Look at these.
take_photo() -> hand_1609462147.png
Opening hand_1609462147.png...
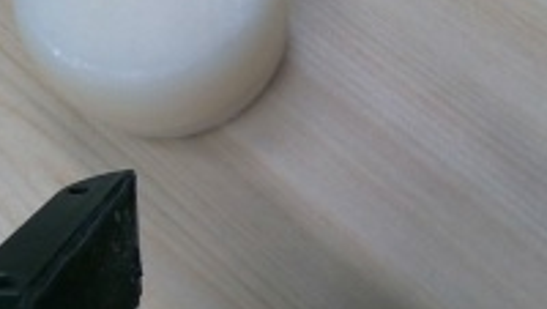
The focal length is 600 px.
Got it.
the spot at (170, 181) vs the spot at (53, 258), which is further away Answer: The spot at (170, 181).
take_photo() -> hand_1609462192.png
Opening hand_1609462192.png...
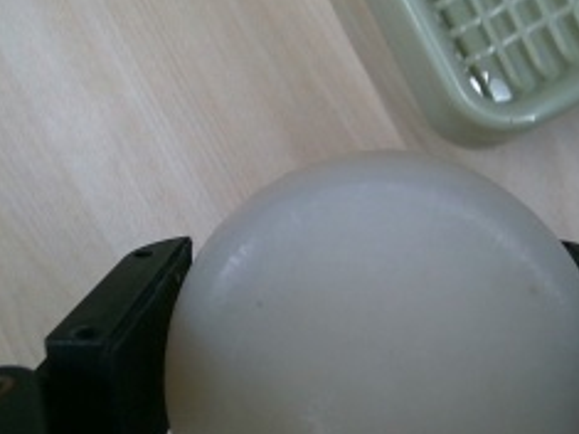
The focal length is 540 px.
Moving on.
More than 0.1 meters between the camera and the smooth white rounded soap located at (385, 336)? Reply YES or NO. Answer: NO.
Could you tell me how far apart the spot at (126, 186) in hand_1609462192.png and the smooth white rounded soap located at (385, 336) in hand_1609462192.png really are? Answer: 0.14 meters.
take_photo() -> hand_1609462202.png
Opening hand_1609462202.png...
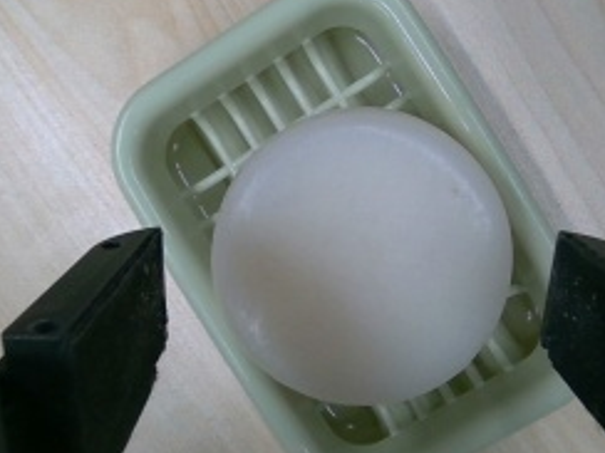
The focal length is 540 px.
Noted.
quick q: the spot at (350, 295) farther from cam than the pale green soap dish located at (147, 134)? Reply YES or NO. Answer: NO.
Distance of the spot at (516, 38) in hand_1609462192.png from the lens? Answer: 0.16 meters.
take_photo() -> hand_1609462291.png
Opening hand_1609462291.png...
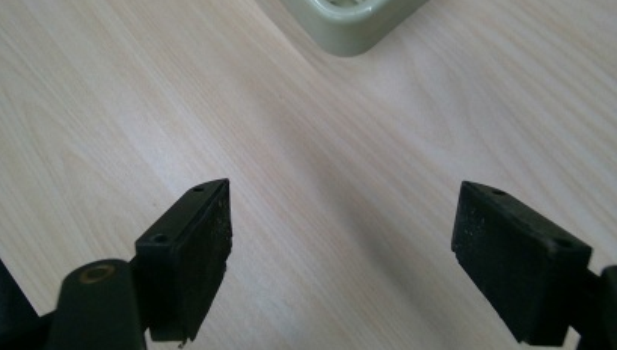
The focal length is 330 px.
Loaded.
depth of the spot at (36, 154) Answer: 0.20 meters.
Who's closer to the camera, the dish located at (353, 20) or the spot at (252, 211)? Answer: The dish located at (353, 20).
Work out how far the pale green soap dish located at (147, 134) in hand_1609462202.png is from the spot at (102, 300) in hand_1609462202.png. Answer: 0.07 meters.
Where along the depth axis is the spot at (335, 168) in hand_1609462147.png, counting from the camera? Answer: 0.16 meters.
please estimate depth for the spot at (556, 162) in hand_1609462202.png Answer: 0.16 meters.
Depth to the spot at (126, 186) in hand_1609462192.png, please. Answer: 0.19 meters.
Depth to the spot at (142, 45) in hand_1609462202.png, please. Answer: 0.16 meters.
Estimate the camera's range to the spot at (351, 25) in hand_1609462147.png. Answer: 0.17 meters.
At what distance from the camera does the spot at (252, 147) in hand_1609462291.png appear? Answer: 0.18 meters.
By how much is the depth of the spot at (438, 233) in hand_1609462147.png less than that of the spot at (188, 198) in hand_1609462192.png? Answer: 0.04 meters.
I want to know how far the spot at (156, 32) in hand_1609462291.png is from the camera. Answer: 0.19 meters.
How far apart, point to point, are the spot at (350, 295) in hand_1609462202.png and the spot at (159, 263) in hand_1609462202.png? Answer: 0.04 meters.
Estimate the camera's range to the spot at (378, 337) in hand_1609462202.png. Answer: 0.11 meters.
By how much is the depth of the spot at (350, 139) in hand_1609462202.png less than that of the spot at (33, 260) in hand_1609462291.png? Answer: 0.08 meters.
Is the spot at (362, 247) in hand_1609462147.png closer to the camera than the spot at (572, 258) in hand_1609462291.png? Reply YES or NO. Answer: NO.
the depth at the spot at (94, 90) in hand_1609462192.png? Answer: 0.19 meters.
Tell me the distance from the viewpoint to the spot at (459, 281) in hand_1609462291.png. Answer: 0.16 meters.
